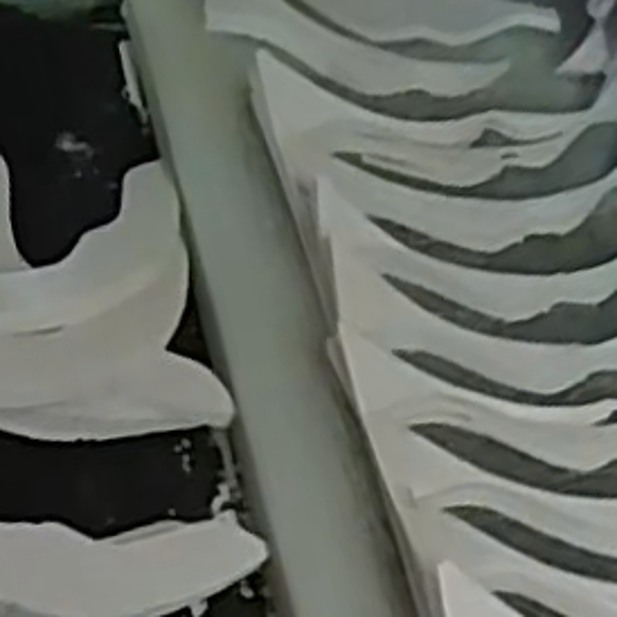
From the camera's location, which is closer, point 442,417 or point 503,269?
point 442,417

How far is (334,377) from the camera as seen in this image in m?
0.564

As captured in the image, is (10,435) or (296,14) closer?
(10,435)

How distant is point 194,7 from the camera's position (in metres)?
0.702

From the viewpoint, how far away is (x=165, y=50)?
70.1 centimetres

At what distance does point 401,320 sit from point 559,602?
0.135 metres

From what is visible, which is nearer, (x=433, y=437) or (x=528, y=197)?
(x=433, y=437)

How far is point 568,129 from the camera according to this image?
2.322 feet

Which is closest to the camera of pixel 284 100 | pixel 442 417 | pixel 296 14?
pixel 442 417

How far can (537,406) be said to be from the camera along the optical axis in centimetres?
59.2

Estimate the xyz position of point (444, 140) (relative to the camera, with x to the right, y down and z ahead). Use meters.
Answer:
(0.070, -0.087, 0.677)

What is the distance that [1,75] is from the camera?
2.138ft

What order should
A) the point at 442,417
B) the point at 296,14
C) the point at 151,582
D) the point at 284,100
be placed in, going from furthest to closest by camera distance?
the point at 296,14 > the point at 284,100 > the point at 442,417 > the point at 151,582

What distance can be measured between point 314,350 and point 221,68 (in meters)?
0.182

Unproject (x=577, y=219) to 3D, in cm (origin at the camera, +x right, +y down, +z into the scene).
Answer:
(13.6, -4.5, 67.0)

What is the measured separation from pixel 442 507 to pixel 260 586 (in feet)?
0.265

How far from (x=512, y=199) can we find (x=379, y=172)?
0.069m

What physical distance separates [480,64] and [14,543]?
37.6 centimetres

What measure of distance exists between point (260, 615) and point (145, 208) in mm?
197

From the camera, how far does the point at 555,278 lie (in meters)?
0.639

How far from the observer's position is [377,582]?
20.89 inches

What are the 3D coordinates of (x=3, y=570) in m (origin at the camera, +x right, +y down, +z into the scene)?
(-0.112, 0.095, 0.490)

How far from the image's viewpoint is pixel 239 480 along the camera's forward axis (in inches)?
22.82
